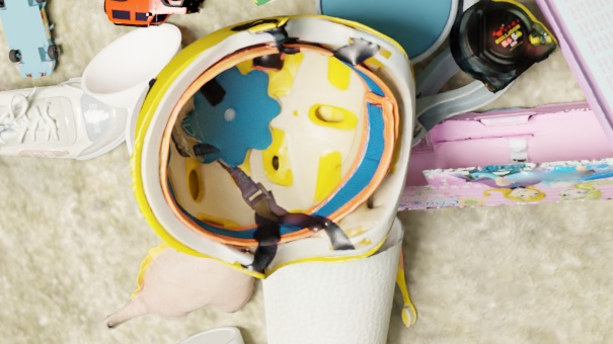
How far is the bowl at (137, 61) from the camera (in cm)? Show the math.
Opposite edges: (166, 23), (101, 101)
Actual span ≈ 10.1 cm
Apparent span = sqrt((166 - 101)^2 + (101 - 23)^2) = 102 px
Focal length ≈ 930 px
Depth = focal length * actual span / apparent span = 930 * 10.1 / 102 = 92.1 cm
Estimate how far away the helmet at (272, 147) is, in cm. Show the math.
Opposite edges: (131, 143), (411, 143)
Actual span ≈ 22.8 cm
Apparent span = 411 - 131 = 280 px
Depth = focal length * actual span / apparent span = 930 * 22.8 / 280 = 75.7 cm
